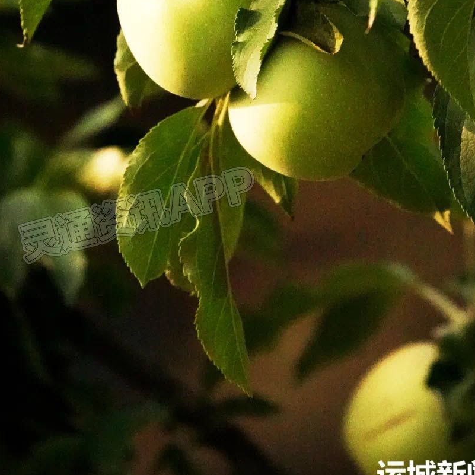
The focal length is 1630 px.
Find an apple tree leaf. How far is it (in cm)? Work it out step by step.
Location: (214, 266)
Opposite edges: (222, 111), (226, 378)
Apparent span = √((226 - 222)² + (378 - 111)²) = 267 px
Physical span ≈ 10.3 cm
Distance = focal length × physical span / apparent span = 1630 × 10.3 / 267 = 62.9 cm
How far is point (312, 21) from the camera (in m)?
0.59
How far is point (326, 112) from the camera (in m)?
0.59
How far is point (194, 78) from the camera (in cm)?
60.2
